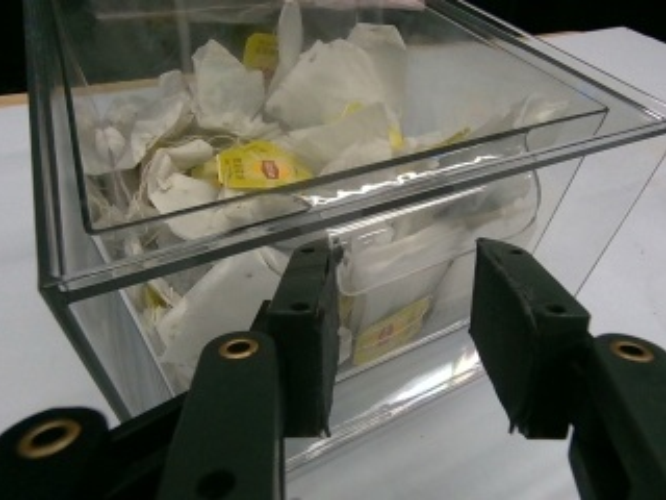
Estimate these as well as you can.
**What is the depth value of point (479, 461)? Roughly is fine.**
16 centimeters

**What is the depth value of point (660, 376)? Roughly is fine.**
6 centimeters

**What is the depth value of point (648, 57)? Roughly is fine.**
48 centimeters

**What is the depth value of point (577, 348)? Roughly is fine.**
7 centimeters

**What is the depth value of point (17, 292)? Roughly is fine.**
21 centimeters

